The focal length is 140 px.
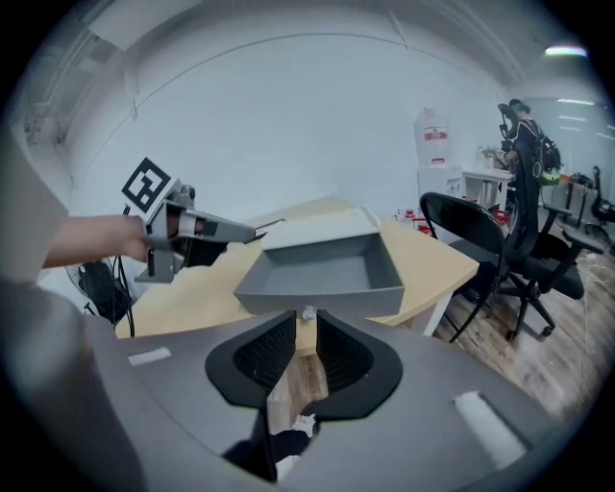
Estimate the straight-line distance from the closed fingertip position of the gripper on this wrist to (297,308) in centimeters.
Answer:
9.9

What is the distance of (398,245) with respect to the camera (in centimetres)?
30.1

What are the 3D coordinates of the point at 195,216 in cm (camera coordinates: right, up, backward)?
(-14.5, 3.3, -15.6)

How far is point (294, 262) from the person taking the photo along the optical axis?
12.22 inches

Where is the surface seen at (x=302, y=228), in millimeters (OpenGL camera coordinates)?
(-17, 34, -343)

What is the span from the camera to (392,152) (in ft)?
3.199

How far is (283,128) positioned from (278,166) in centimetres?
27.1

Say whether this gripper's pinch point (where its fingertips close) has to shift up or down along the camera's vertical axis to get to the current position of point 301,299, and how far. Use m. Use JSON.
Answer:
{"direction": "down", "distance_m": 0.021}

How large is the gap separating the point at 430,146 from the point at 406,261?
1293 millimetres

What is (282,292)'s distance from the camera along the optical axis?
0.860ft

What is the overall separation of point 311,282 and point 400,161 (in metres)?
1.302

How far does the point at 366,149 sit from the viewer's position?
3.114 feet

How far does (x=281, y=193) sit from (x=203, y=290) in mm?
828

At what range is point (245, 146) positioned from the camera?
83.4cm

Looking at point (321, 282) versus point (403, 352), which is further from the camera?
point (321, 282)

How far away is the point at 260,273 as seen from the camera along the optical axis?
0.902 feet

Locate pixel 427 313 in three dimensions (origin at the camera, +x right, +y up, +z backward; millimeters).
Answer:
(269, -163, -257)

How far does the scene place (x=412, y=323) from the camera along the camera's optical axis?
31.6cm

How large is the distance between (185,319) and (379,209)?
1340 millimetres

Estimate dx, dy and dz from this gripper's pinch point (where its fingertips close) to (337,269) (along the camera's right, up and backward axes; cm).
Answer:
(6.2, 0.0, -16.8)

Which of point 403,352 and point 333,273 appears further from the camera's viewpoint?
point 333,273

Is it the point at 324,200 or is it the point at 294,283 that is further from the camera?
the point at 324,200

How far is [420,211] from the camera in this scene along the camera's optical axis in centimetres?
100.7

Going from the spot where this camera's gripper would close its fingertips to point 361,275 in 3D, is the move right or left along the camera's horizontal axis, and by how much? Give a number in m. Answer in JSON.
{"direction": "right", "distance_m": 0.100}

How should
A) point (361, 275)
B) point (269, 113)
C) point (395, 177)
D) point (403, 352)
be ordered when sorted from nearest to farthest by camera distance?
point (403, 352) < point (361, 275) < point (269, 113) < point (395, 177)

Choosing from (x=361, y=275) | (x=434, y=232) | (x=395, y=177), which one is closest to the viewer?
(x=361, y=275)

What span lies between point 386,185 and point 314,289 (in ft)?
3.891
